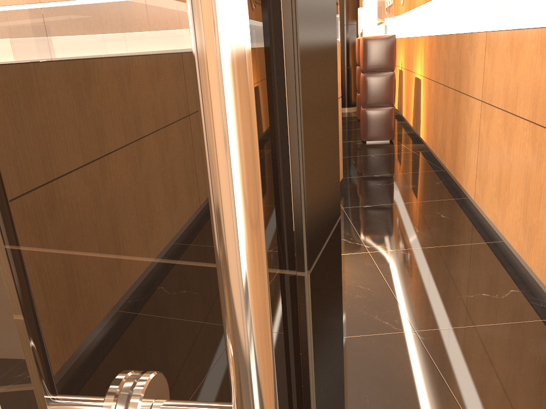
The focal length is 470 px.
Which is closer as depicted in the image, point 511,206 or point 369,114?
point 511,206

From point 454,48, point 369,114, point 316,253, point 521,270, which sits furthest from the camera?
point 369,114

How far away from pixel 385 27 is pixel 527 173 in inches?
169

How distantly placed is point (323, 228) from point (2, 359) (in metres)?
1.09

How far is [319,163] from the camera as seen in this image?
1161mm

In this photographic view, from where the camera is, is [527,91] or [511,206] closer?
[527,91]

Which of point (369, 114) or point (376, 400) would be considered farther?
point (369, 114)

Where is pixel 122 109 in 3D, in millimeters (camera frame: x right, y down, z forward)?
(-79, -50, 249)

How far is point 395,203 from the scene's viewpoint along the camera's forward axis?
436 centimetres

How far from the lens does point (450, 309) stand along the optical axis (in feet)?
8.59

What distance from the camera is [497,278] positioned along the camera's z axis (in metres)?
2.91

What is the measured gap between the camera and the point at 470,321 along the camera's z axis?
2.50 meters

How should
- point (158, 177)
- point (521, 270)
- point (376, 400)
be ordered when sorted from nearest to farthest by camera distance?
point (158, 177) < point (376, 400) < point (521, 270)

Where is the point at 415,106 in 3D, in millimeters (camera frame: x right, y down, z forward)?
(2147, -1486, 7143)

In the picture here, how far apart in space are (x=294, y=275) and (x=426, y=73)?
18.8ft

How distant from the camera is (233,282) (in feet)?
0.71

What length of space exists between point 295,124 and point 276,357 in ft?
1.57

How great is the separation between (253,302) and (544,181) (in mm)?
2789

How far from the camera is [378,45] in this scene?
6.51m

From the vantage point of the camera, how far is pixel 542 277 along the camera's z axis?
2.63 metres

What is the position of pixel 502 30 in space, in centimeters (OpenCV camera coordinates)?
(156, -119, 323)

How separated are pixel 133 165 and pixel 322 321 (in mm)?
1087

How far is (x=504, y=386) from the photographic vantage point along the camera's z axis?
2024mm
